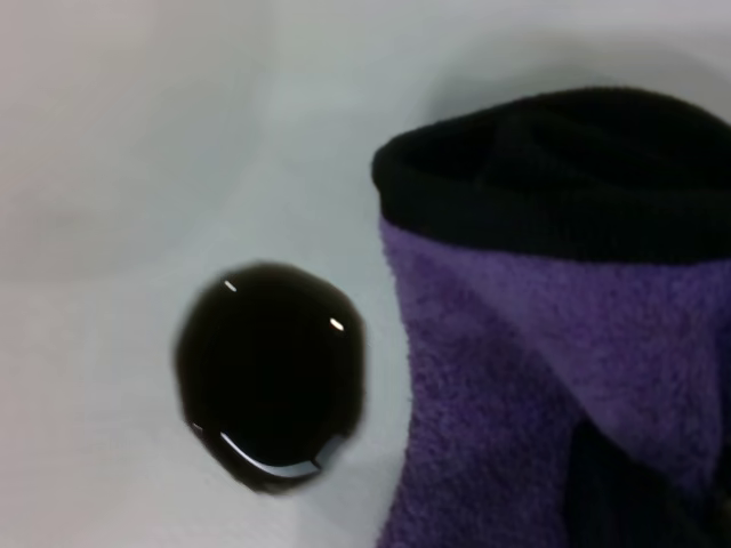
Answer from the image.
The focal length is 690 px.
If the picture were reflected across its vertical centre line, is the rag then to the left or right of the glossy stain?
Left.
Which direction, right or left, should a viewer glance to move from the glossy stain over to the rag in this picture?
Right.
